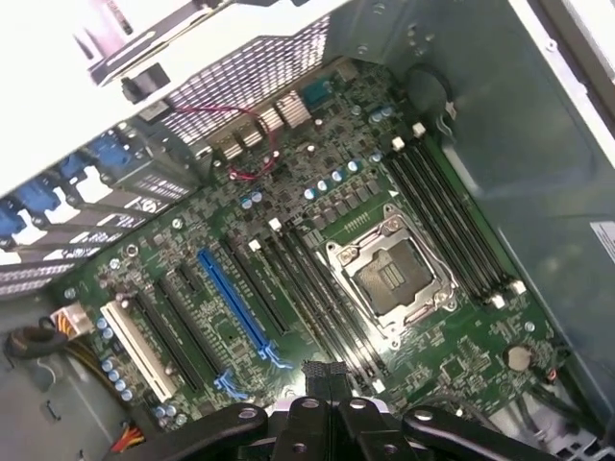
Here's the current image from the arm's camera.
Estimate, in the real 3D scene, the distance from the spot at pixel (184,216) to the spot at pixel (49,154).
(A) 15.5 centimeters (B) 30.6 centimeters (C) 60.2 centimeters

A

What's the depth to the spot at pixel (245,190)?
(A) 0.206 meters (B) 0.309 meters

B

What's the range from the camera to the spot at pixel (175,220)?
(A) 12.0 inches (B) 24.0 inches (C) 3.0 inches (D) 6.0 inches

A

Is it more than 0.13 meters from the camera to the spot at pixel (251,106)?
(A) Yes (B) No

A

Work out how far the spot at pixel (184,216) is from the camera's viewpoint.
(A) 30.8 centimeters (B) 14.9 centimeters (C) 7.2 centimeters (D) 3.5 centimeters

A

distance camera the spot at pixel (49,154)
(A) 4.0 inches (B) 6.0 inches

B

